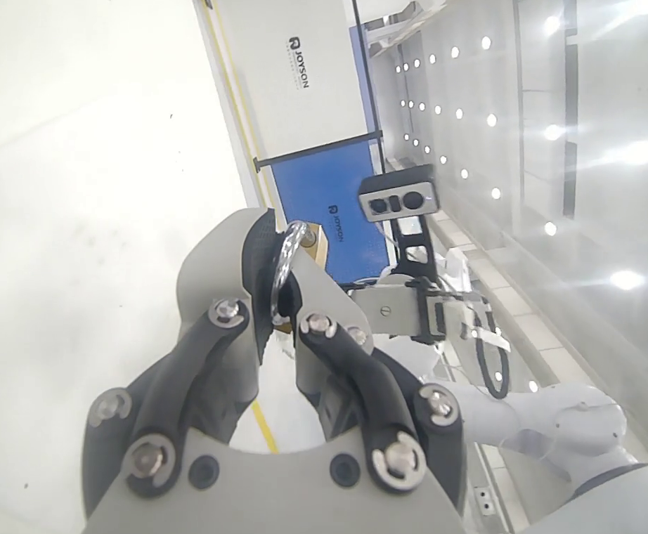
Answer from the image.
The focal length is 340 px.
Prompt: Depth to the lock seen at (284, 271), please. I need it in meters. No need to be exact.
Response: 0.12 metres

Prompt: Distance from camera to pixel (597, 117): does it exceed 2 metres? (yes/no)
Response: yes

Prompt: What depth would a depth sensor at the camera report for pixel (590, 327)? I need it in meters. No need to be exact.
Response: 5.86 metres

